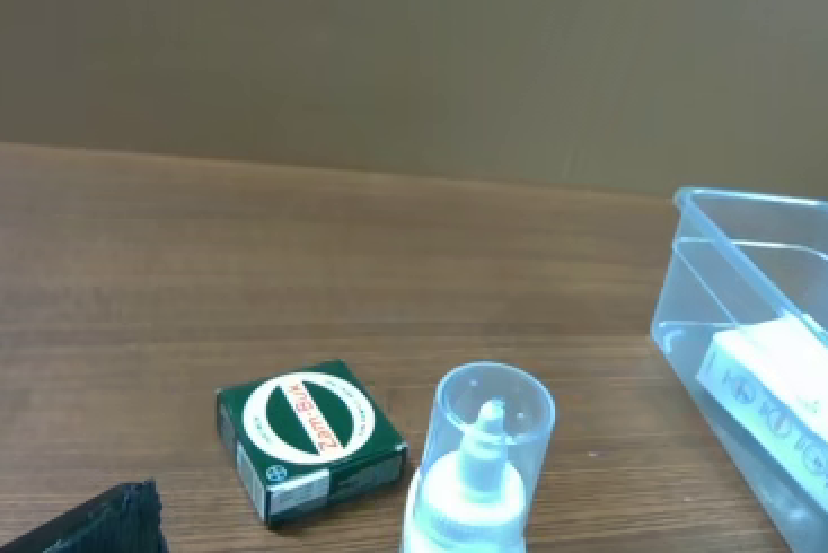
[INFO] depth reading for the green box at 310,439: 0.31 meters
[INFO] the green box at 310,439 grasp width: 0.06 meters
